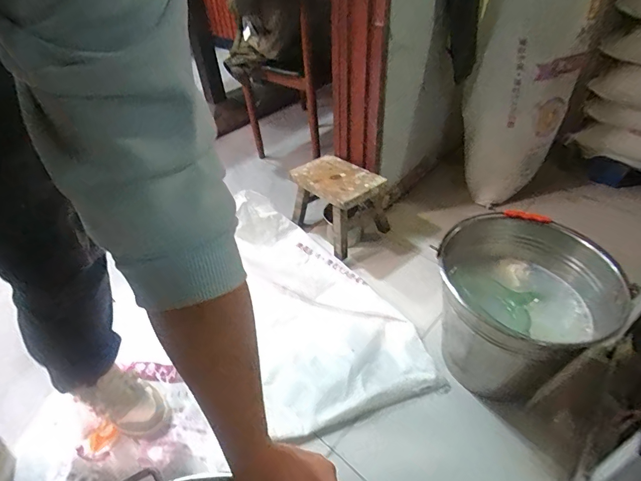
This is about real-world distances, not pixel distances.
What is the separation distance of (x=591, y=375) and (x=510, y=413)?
0.223 metres

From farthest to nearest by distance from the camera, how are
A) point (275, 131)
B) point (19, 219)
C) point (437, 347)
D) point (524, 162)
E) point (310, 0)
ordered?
point (275, 131)
point (524, 162)
point (310, 0)
point (437, 347)
point (19, 219)

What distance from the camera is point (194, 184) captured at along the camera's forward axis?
268 mm

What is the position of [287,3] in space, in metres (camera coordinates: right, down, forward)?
(-0.094, -0.680, 1.123)

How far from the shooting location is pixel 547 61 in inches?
40.07

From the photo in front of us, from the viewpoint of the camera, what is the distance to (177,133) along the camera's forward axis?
0.244 m

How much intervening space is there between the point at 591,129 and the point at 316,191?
40.09 inches

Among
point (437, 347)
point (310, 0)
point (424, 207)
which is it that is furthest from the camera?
point (424, 207)

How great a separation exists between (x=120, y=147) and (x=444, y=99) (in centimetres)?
119.7

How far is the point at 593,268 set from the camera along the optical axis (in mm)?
761

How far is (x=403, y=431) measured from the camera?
0.820 meters

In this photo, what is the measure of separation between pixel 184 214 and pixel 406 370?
762 millimetres

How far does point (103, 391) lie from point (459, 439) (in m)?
0.743

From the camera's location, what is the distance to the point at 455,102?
122.3 centimetres

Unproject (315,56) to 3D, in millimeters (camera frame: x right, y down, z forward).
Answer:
(-13, -547, 1163)

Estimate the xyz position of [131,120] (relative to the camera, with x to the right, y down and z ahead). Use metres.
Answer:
(-0.110, -0.070, 0.228)

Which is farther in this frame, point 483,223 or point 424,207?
point 424,207

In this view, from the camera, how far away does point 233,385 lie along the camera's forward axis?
330mm

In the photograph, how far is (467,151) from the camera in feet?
4.735

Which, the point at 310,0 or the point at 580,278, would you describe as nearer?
the point at 580,278

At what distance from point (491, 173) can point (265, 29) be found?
90.6cm

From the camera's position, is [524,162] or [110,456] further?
[524,162]

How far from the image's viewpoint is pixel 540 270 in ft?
2.886
